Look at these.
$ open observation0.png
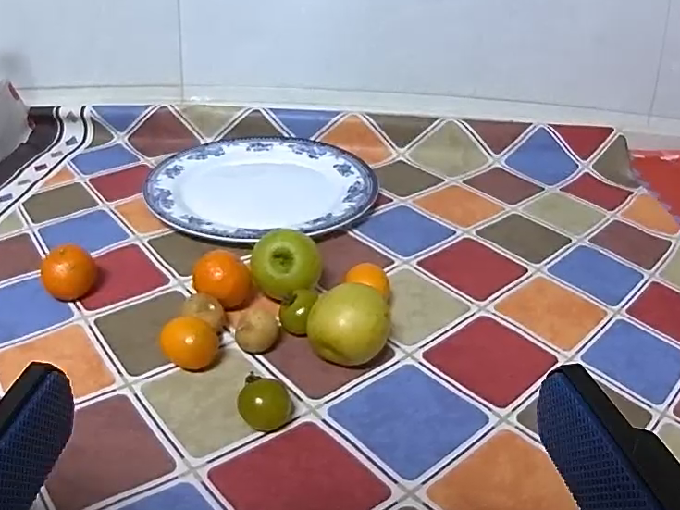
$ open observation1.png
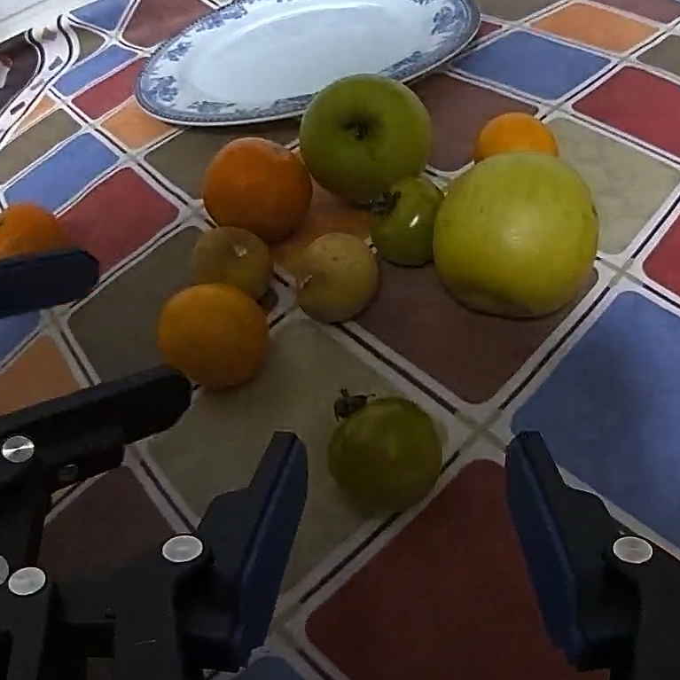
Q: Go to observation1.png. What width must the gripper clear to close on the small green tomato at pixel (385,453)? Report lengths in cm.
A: 2.9 cm wide.
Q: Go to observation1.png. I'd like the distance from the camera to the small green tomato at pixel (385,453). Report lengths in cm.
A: Roughly 12.6 cm.
